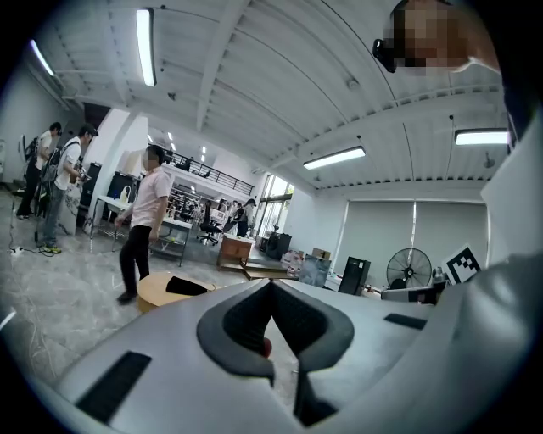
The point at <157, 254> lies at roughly 2.09 m from the camera.
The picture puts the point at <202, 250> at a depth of 2.67 m.
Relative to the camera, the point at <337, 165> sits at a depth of 2.67 m.
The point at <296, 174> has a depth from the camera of 3.77 m.
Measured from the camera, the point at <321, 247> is 3.66 m away.
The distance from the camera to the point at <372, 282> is 2.36 m.
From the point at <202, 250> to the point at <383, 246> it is 4.28 m.
